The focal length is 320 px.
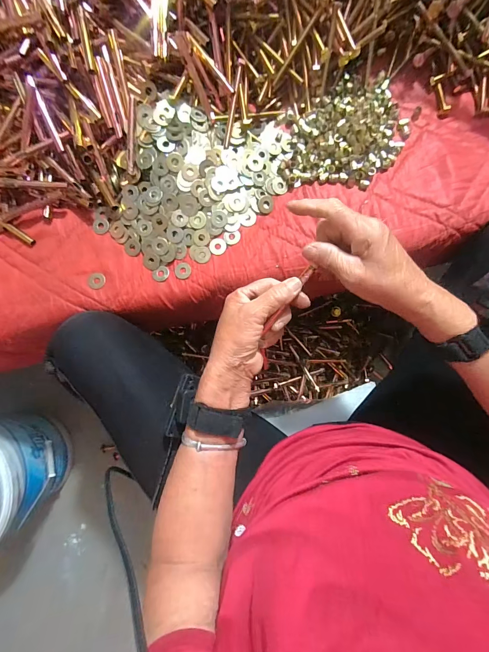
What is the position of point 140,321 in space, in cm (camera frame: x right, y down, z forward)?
(-14.0, -0.6, 43.2)

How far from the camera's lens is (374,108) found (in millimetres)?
408

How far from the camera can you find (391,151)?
409mm

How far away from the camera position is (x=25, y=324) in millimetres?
415

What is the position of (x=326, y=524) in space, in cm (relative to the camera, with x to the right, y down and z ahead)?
(6.8, 16.5, 26.7)

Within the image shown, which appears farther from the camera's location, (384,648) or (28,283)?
(28,283)

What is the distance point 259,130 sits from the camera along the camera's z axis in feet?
1.413

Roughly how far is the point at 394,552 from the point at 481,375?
0.171 m

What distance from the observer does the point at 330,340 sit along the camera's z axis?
66.8 cm

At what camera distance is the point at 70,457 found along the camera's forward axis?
799 mm

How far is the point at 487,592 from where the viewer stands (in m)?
0.187

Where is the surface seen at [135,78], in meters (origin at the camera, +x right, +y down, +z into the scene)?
(-0.138, -0.313, 0.408)

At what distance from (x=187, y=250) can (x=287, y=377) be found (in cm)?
30.2

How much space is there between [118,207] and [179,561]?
399mm

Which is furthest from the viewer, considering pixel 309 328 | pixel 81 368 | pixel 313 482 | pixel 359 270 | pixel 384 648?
pixel 309 328

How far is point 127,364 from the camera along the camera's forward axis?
396 mm

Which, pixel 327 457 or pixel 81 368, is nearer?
pixel 327 457

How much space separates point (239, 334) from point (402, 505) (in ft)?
0.655

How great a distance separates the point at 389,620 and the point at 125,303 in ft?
1.267

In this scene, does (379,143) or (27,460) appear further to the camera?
(27,460)

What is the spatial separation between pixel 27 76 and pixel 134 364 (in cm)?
37.1

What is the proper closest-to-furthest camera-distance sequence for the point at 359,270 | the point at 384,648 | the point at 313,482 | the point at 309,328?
the point at 384,648 < the point at 359,270 < the point at 313,482 < the point at 309,328

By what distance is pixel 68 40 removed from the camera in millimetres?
375
